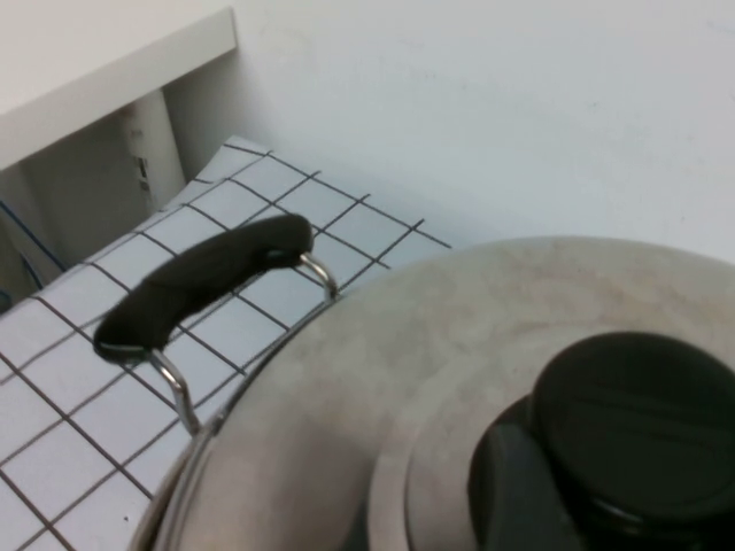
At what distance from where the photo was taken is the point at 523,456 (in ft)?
0.34

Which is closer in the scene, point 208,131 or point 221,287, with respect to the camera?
point 221,287

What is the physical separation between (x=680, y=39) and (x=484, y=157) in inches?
5.26

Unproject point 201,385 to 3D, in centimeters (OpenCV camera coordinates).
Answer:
(-8.6, 5.0, 36.7)

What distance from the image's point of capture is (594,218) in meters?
0.40

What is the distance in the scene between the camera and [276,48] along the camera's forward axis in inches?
19.12

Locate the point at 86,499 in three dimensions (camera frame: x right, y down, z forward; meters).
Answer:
(-0.128, 0.096, 0.323)

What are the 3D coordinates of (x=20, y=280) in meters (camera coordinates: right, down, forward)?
(-0.429, -0.012, 0.873)

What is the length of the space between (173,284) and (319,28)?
294 mm

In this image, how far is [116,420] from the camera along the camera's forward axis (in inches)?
13.84

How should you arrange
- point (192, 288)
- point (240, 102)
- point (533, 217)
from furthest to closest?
point (240, 102) > point (533, 217) > point (192, 288)

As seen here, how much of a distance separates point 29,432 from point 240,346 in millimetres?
111

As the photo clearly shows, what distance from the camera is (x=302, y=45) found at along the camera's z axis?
469 mm

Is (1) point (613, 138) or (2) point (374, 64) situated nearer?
(1) point (613, 138)

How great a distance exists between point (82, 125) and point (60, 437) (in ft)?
0.70

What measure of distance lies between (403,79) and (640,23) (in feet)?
0.48

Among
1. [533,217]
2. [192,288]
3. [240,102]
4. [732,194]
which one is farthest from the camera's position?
[240,102]

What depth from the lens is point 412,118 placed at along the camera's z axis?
1.455ft

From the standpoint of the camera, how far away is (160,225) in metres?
0.45

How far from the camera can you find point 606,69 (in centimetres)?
34.7

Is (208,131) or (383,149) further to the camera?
(208,131)

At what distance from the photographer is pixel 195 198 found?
47.1 cm

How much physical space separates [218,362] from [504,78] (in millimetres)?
221
